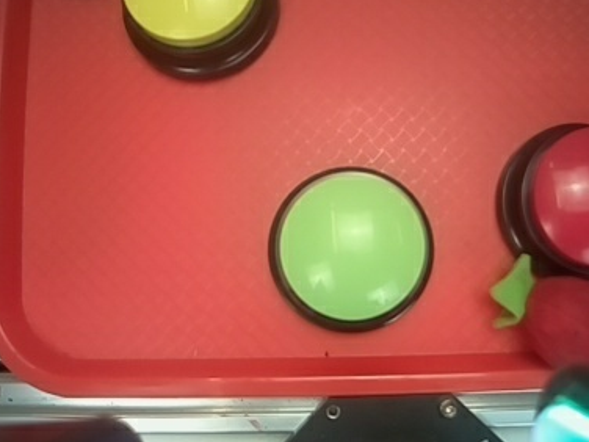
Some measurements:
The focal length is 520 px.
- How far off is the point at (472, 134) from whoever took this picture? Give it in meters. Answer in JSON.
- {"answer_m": 0.283}
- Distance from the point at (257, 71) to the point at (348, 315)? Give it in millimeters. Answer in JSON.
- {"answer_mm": 146}
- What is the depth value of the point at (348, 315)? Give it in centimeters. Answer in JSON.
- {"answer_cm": 24.7}
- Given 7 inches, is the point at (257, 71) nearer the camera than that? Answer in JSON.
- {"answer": false}
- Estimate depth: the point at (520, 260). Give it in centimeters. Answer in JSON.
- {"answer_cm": 25.5}
